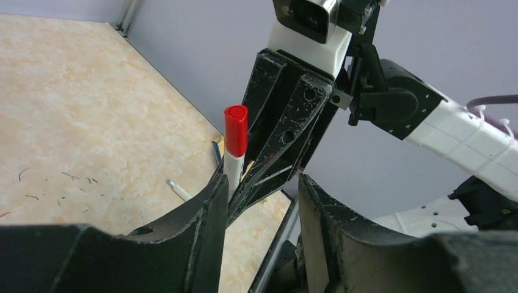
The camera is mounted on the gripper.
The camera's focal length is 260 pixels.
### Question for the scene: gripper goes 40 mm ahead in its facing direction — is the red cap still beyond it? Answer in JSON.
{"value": false}

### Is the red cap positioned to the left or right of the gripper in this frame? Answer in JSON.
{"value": "left"}

